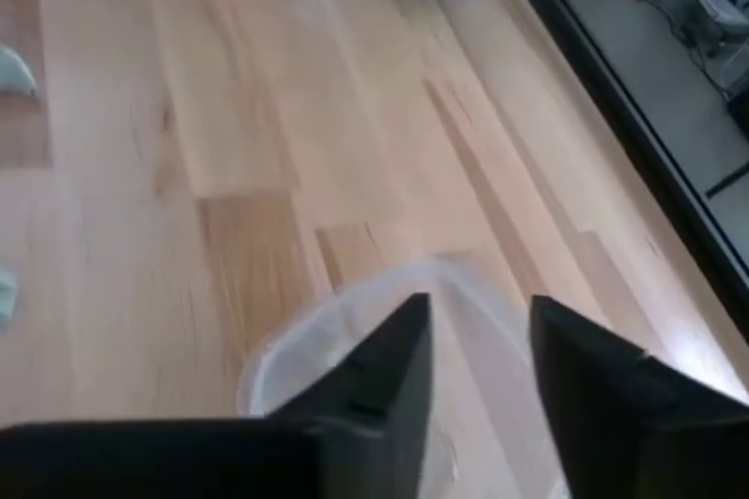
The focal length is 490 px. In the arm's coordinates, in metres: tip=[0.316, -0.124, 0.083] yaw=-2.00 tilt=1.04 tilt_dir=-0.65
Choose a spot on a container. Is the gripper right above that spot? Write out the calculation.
Container: pixel (490, 456)
Spot straight below the gripper: (372, 423)
Error right in the picture ≈ 0.049 m
Error up in the picture ≈ -0.007 m
Picture right, in the arm's axes = (cos(yaw), sin(yaw)) = (cos(-2.00), sin(-2.00)) = (-0.416, -0.909)
Picture up, in the arm's axes = (-sin(yaw), cos(yaw)) = (0.909, -0.416)
Move = error right * picture right + error up * picture up = 0.049 * (-0.416, -0.909) + (-0.007) * (0.909, -0.416) = (-0.027, -0.042) m
Goal = tip + move = (0.316, -0.124) + (-0.027, -0.042) = (0.289, -0.166) m
Distance to move = sqrt((-0.027)^2 + (-0.042)^2) = 0.050 m
Lined up (within 0.02 m)? 0.050 >= 0.02, so no
